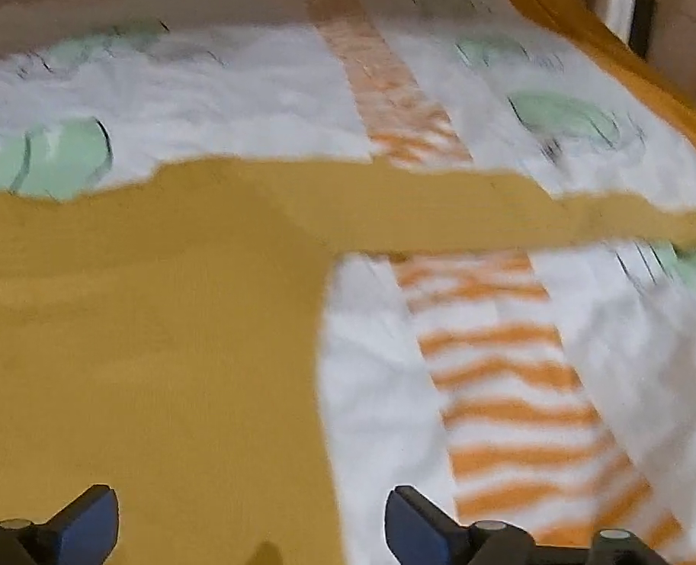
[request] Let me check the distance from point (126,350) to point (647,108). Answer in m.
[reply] I'd say 0.690 meters.
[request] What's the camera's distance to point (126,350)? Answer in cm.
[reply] About 30.8 centimeters.
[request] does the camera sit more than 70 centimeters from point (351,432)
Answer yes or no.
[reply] No.
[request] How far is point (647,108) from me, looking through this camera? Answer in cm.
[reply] It's about 65.7 centimeters away.
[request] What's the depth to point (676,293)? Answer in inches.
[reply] Close to 13.6 inches.
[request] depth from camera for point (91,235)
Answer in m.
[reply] I'd say 0.403 meters.
